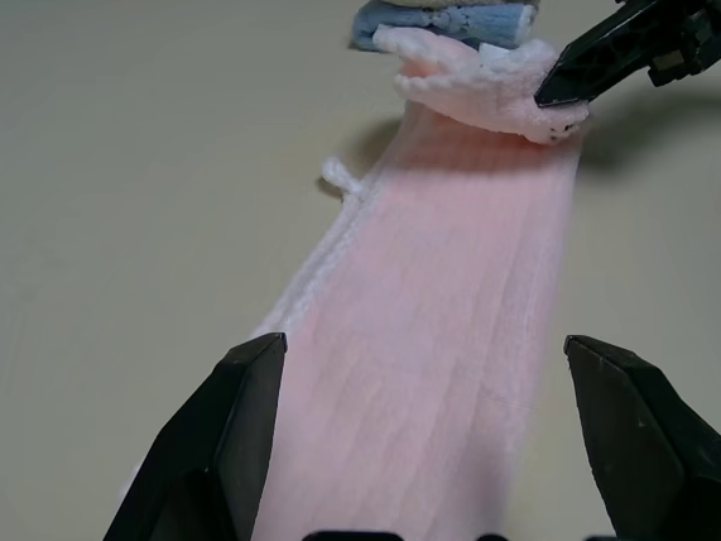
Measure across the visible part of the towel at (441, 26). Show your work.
Actual size ≈ 16.4 cm
Edge pixels: (354, 23), (529, 29)
Size in the image = √((529 − 354)² + (29 − 23)²) = 175 px
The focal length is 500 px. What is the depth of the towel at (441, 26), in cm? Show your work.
Depth = focal length × actual size ÷ size in the image = 500 × 16.4 ÷ 175 = 46.9 cm
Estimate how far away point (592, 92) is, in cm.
27.3
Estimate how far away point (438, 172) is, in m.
0.324
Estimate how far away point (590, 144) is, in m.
0.359
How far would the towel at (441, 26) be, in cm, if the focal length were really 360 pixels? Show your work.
Depth = focal length × actual size ÷ size in the image = 360 × 16.4 ÷ 175 = 33.7 cm
